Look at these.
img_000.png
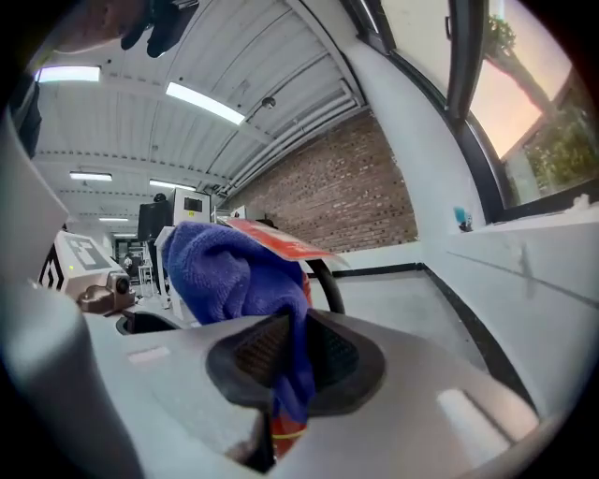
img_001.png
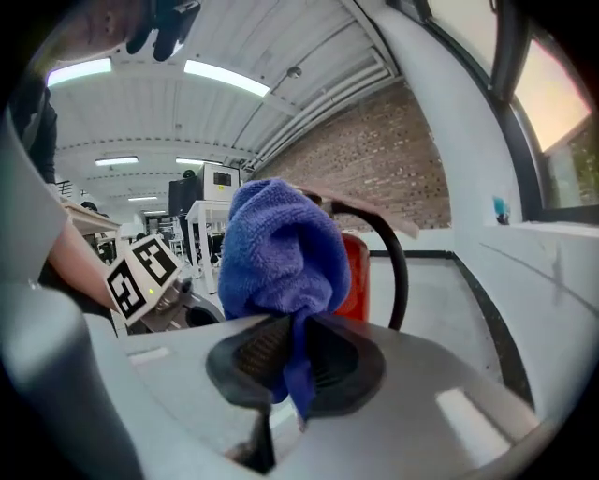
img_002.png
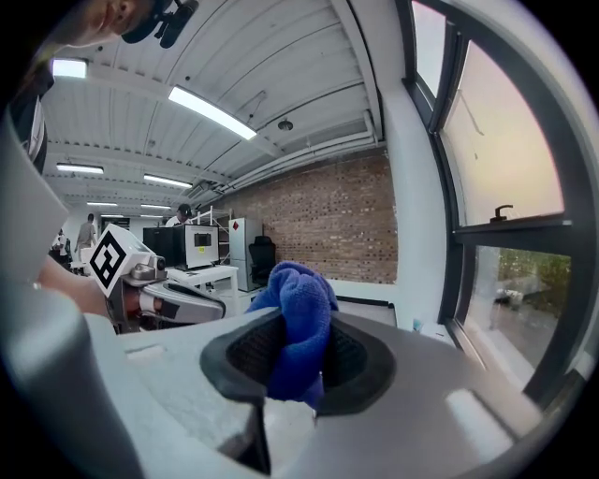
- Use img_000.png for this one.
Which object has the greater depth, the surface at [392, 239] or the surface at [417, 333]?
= surface at [392, 239]
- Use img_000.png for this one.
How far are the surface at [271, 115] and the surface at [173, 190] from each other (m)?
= 2.13
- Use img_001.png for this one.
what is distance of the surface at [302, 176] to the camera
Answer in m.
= 2.83
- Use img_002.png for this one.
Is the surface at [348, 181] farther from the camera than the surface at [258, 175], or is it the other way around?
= surface at [258, 175]
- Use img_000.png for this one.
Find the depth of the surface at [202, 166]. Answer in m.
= 2.91
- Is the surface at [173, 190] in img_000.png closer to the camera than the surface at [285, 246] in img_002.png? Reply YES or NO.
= YES
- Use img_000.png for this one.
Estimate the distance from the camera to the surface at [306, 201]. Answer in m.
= 2.47
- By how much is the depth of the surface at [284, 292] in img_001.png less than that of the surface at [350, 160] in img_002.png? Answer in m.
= 2.10
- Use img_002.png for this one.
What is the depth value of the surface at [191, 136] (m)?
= 1.74
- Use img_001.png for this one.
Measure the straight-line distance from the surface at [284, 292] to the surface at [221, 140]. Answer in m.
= 4.13
